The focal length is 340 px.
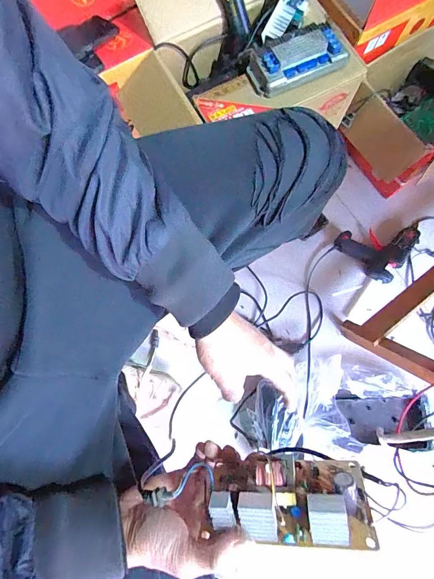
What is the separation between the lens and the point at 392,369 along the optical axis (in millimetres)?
723

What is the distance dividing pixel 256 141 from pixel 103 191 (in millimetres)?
162

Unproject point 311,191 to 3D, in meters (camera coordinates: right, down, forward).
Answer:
(0.097, -0.102, 0.347)

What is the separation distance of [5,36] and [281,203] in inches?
9.84

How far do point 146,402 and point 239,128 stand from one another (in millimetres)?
526

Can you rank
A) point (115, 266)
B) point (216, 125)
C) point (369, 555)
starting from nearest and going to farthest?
point (115, 266) < point (216, 125) < point (369, 555)

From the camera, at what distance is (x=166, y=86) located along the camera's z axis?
61.6cm

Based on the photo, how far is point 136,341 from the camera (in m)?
0.369

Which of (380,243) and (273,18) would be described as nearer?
(273,18)

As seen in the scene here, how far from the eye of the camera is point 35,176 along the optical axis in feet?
0.871

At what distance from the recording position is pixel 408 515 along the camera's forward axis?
698mm

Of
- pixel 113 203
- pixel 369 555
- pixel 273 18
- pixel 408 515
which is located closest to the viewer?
pixel 113 203

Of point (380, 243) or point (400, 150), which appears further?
point (380, 243)

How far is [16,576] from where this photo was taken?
25.7cm

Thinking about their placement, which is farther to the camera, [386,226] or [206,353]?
[386,226]

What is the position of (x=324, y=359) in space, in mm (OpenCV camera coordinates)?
(237, 156, 743)

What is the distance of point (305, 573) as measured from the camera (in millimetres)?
830

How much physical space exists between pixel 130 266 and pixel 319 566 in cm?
96.1

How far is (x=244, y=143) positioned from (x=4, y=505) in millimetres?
396

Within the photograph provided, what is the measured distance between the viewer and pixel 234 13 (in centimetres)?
61.9

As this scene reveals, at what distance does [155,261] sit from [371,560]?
99.3 cm

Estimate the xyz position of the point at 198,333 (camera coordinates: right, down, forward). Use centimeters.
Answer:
(-1.8, 4.3, 32.9)

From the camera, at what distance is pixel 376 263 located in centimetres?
80.7
